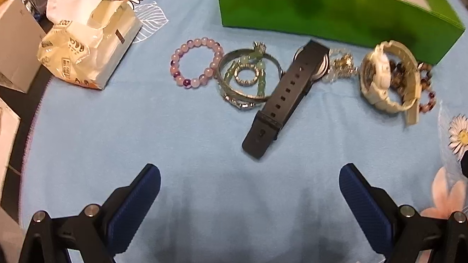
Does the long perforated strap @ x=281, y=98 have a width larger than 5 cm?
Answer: no
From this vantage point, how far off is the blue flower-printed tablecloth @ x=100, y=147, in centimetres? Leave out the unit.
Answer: 16.1
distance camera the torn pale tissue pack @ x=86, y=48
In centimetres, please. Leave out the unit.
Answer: 16.0
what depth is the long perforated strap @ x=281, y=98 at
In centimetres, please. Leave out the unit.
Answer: 15.7
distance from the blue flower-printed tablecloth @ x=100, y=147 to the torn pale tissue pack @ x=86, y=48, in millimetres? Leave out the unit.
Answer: 94
